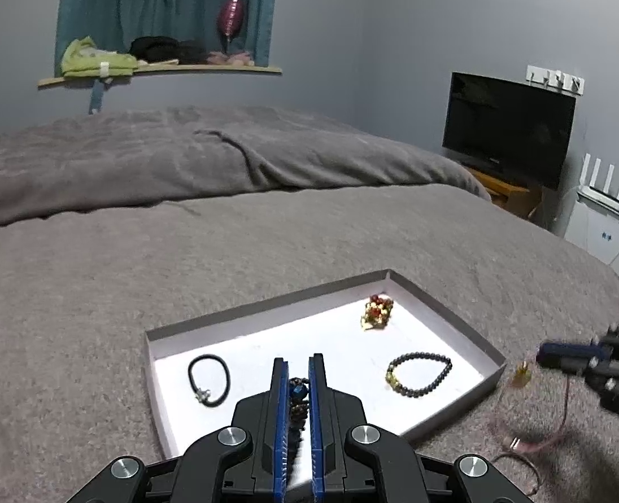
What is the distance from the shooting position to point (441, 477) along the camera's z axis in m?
0.062

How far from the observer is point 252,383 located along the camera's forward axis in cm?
29.2

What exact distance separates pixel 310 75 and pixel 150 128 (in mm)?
1772

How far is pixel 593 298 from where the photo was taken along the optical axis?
0.458 m

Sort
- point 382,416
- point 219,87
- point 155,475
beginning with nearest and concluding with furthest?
1. point 155,475
2. point 382,416
3. point 219,87

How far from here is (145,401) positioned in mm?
256

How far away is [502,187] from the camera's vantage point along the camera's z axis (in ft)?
4.378

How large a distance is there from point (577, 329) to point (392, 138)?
7.203 feet

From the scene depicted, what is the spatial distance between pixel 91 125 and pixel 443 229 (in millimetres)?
1104

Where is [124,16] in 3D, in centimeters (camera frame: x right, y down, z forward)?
(-136.9, -183.4, 192.7)

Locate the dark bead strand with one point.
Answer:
(297, 407)

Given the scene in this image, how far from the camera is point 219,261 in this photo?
487 millimetres

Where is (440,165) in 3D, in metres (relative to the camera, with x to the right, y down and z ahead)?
(0.401, -0.269, 0.996)

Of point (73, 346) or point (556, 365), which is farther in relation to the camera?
point (73, 346)

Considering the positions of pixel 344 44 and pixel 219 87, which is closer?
pixel 219 87

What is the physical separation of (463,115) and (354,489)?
192.3 cm

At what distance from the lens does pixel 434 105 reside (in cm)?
200.0

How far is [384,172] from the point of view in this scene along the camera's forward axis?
0.910 metres
